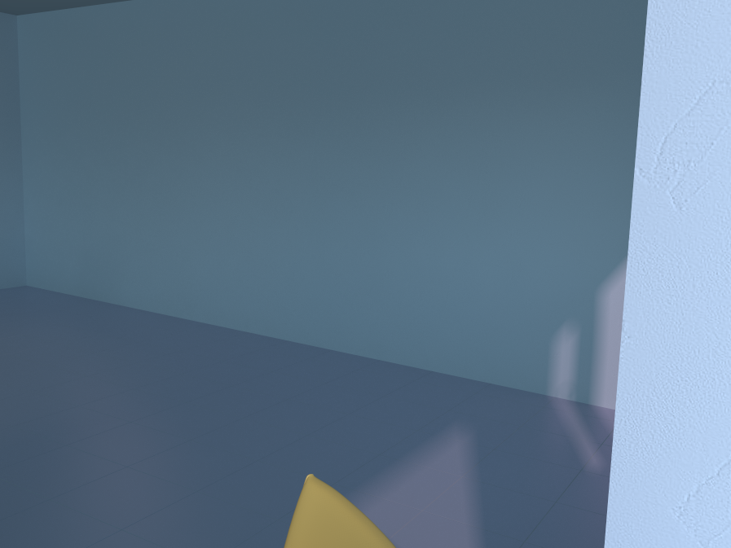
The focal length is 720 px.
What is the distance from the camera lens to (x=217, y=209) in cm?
536

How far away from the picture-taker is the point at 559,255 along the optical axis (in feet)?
13.0

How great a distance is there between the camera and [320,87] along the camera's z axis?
15.8 ft

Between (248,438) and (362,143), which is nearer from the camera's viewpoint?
(248,438)

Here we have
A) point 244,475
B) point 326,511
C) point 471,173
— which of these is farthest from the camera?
point 471,173

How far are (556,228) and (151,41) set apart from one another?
3568mm

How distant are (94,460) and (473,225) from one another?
7.83 feet

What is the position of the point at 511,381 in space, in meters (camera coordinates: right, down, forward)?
(0.84, 0.62, 4.16)

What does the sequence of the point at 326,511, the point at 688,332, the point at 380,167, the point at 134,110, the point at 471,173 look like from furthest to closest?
the point at 134,110 → the point at 380,167 → the point at 471,173 → the point at 326,511 → the point at 688,332

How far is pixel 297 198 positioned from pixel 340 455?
7.36 feet

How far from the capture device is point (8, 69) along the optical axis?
6.56m

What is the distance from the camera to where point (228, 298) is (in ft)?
17.7

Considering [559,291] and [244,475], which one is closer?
[244,475]

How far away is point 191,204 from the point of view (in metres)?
5.52

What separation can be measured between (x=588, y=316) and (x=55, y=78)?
5.03m

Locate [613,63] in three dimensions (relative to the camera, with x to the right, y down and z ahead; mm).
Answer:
(1321, -1126, 3837)

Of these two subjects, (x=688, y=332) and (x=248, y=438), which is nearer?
(x=688, y=332)

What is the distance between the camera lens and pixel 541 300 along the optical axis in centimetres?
401

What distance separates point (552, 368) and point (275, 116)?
2.53 m

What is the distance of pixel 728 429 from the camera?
0.62 meters

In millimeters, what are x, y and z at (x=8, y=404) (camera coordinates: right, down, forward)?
(-1795, 655, 3647)

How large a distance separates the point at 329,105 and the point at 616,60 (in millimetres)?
1836

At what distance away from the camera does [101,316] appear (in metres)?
5.71
